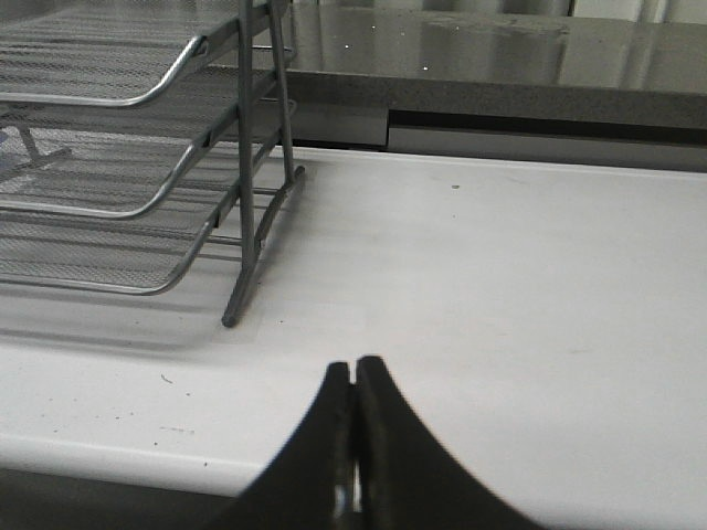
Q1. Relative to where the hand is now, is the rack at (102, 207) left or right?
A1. left

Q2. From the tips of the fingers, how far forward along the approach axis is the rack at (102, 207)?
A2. 212 mm

